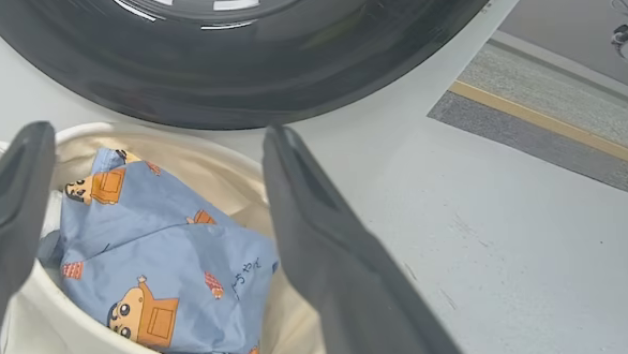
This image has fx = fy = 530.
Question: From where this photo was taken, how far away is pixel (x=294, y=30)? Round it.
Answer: 47 centimeters.

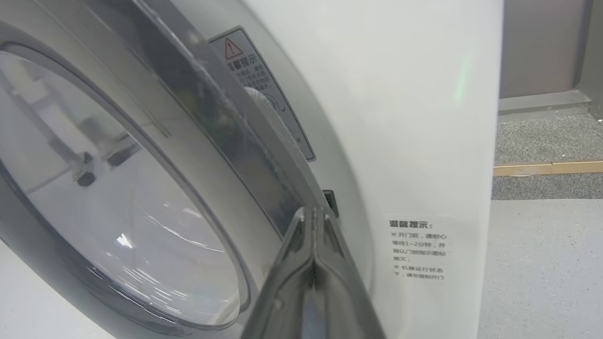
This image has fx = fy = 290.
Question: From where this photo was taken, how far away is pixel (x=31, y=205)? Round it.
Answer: 35 centimeters.

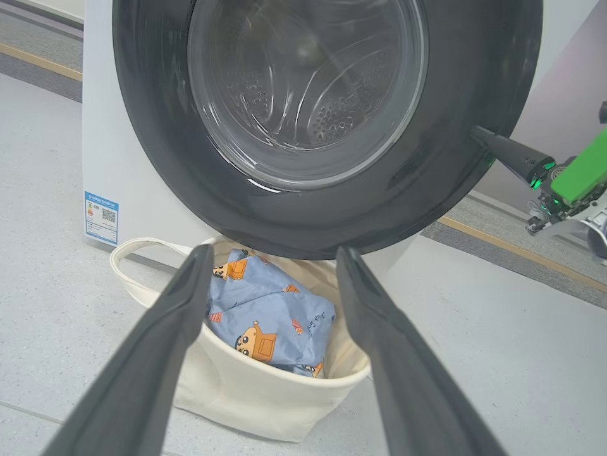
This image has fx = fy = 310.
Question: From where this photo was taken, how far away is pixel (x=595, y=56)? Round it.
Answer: 110 centimeters.

